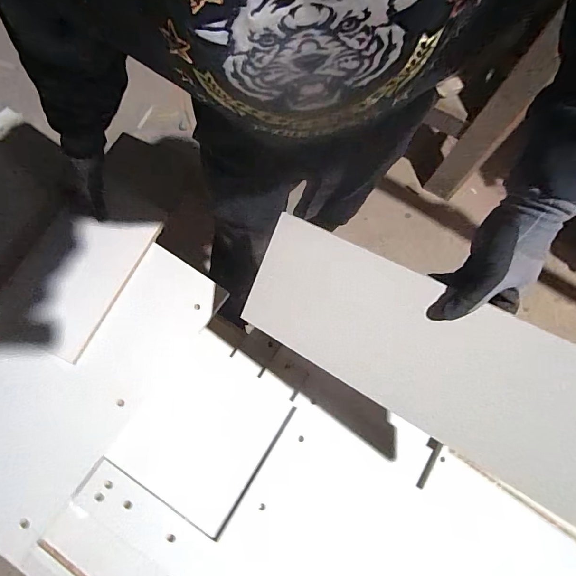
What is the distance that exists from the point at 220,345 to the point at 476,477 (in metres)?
0.539

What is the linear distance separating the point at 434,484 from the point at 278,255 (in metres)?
0.506

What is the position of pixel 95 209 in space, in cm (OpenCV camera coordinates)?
(-38.0, -15.0, 69.4)

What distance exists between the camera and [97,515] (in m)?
0.523

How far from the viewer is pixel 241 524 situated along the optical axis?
56.9 cm

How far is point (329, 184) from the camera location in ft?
2.076

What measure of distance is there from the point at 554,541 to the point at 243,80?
34.49 inches

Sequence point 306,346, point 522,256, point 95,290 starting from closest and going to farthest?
point 522,256 → point 306,346 → point 95,290

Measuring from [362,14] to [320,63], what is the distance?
4.5 centimetres

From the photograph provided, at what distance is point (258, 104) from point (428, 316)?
300 millimetres

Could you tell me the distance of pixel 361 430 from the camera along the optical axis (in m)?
0.706

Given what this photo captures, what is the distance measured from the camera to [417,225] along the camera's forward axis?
1.574 metres

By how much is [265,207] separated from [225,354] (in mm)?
306

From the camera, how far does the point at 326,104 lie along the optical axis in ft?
1.092

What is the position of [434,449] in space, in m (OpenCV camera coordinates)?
(0.270, 0.308, 0.710)

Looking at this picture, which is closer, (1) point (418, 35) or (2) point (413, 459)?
(1) point (418, 35)

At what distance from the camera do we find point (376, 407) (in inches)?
28.96

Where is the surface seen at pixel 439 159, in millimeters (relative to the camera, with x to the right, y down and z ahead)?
(634, -537, 1720)

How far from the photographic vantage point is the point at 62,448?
1.819ft

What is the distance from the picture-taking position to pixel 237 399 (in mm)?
683

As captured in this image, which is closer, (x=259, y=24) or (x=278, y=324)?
(x=259, y=24)

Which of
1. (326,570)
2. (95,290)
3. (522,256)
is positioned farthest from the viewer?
(95,290)
